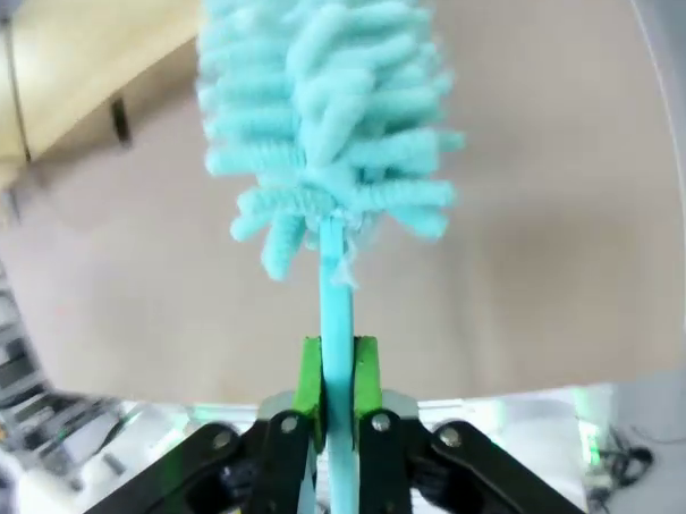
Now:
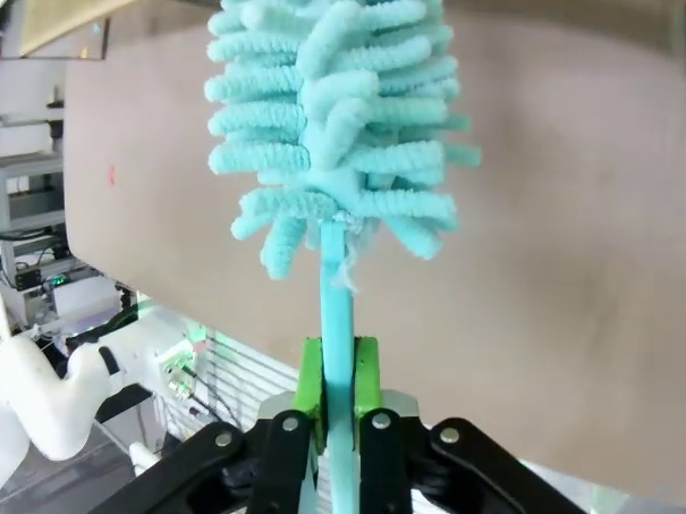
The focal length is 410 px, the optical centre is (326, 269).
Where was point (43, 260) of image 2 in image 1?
[44, 417]
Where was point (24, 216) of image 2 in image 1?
[13, 382]
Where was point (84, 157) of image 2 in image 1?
[34, 302]
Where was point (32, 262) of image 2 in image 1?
[35, 423]
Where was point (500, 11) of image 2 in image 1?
hidden
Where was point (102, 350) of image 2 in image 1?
[105, 456]
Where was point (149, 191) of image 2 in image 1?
[89, 308]
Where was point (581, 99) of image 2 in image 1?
hidden
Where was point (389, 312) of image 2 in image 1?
[282, 322]
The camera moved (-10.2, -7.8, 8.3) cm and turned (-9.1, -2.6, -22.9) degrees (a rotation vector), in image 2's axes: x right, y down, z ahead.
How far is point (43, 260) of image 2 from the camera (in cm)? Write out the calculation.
Match in image 1: (44, 417)
Lens distortion: too large to triangulate
Depth ≈ 190.5 cm
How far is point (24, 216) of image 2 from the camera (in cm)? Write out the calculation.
Match in image 1: (13, 382)
Lens distortion: too large to triangulate
Depth ≈ 169.1 cm
